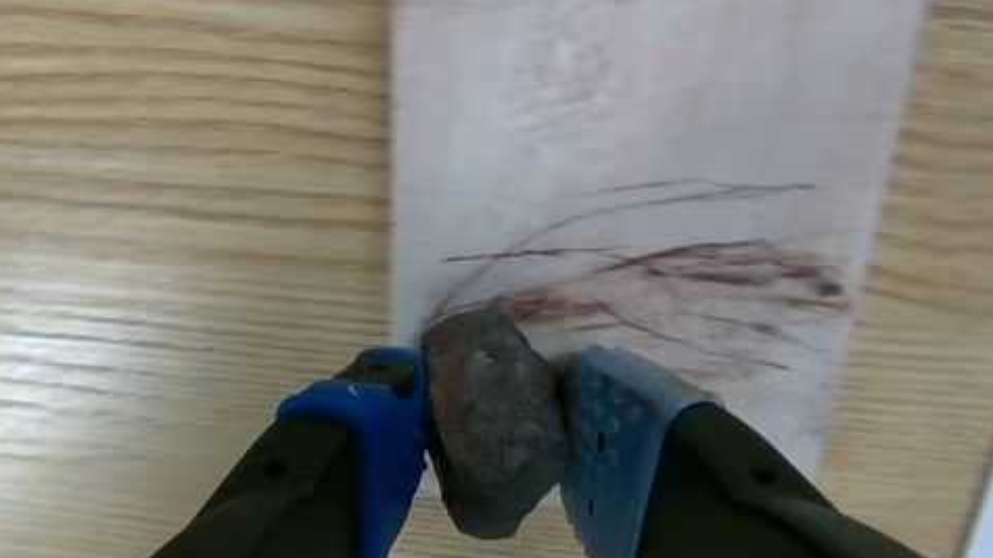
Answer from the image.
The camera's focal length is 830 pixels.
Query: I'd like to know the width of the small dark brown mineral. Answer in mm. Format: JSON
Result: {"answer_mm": 19}
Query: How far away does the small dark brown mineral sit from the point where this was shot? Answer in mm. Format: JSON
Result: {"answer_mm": 118}
